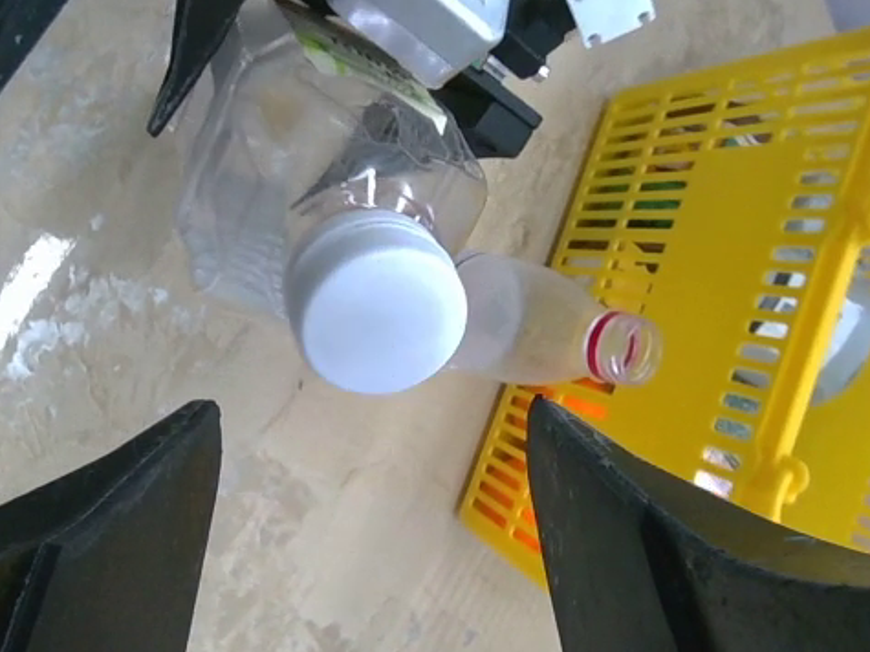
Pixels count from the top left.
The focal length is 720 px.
Q: Pulled directly away from the camera, would the white cap at 376,308 lead the way ahead of the large bottle at 539,332?
A: no
Q: If the large bottle at 539,332 got shoved away from the white cap at 376,308, would it move to the right from the camera's view?
A: yes
Q: If you scanned the image starting at its left edge, which would you reach last, the large bottle at 539,332 or the white cap at 376,308?
A: the large bottle
Q: If this scene were split into depth-ordered layers for compositing, would the layer for the white cap at 376,308 sit above the layer for the large bottle at 539,332?
A: yes
